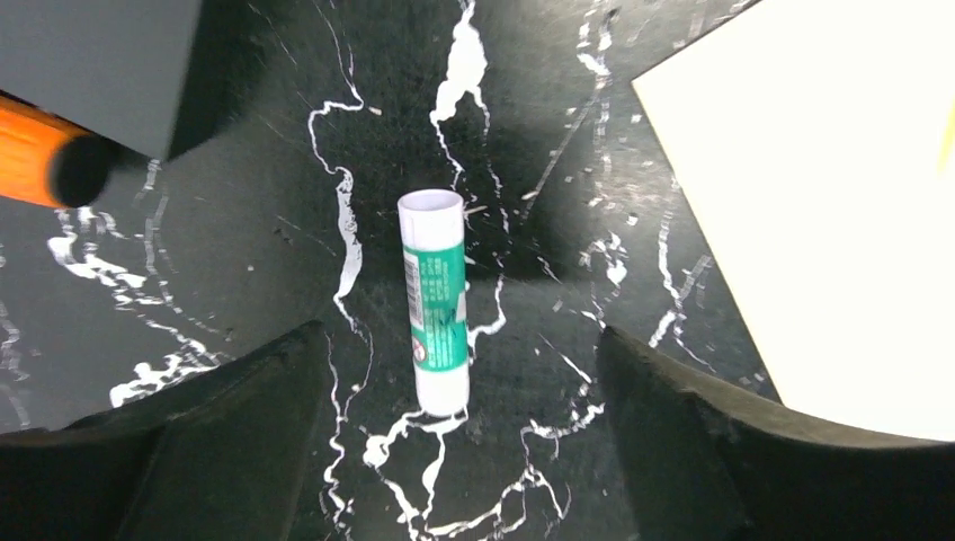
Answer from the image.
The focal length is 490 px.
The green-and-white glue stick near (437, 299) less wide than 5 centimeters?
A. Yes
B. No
A.
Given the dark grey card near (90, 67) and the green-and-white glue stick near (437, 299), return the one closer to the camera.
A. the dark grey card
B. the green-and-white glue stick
A.
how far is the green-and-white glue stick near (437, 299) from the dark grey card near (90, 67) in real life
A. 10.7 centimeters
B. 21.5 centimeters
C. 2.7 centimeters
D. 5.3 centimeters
A.
